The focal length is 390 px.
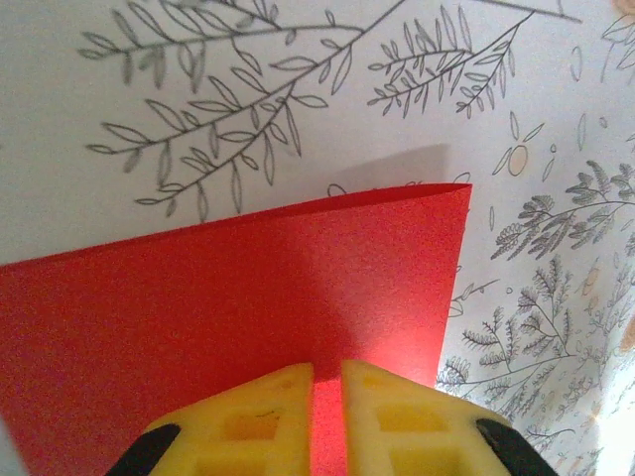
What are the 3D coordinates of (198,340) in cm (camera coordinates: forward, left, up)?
(7.4, 2.4, -2.0)

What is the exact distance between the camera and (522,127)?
0.111 metres

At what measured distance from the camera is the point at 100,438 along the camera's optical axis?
7.2 cm

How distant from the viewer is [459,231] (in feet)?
0.332

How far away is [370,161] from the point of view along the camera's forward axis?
85 millimetres

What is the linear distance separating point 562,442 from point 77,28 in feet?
1.004

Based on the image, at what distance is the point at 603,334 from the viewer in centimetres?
21.3

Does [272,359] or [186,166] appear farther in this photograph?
[272,359]

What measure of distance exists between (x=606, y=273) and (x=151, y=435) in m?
0.207

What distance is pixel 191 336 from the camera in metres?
0.073

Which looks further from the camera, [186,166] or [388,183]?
[388,183]

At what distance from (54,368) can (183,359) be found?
21mm

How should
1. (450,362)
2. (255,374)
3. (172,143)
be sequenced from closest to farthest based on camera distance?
(172,143) < (255,374) < (450,362)

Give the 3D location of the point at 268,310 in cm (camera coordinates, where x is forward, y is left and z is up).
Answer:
(8.0, 1.1, -1.5)

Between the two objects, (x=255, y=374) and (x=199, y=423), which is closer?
(x=199, y=423)

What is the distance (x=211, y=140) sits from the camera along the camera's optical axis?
0.215ft

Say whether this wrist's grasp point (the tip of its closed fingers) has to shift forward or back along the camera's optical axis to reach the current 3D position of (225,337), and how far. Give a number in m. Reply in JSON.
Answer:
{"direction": "back", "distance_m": 0.017}

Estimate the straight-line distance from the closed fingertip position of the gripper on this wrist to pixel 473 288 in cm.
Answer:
6.0

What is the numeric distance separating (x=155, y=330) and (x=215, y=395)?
1.7cm

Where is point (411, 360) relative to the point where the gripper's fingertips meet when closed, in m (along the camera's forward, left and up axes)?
(0.018, -0.024, -0.001)

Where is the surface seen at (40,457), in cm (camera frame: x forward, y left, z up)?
(6.8, 4.9, -3.9)

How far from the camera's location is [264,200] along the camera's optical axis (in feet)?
0.245

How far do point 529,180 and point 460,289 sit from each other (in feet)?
0.134

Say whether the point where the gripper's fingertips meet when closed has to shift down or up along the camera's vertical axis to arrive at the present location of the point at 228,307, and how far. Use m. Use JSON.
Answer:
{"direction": "up", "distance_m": 0.021}

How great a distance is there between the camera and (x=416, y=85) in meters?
0.085

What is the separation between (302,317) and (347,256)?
0.055 feet

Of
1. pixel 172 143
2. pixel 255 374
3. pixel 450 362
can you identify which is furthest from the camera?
pixel 450 362
